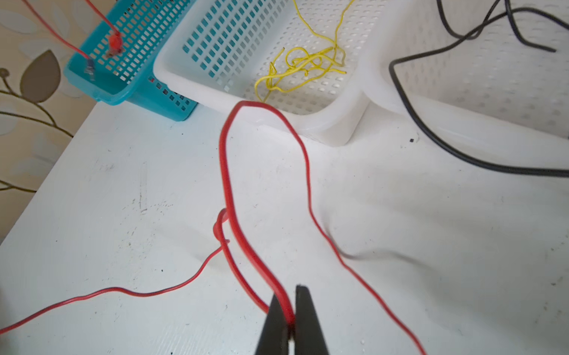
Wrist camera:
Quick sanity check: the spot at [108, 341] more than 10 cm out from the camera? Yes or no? yes
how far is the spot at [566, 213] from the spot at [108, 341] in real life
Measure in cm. 45.0 cm
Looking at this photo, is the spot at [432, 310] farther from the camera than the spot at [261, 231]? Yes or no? no
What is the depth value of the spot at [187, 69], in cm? 31.3 cm
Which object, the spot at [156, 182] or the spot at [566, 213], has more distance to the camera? the spot at [156, 182]
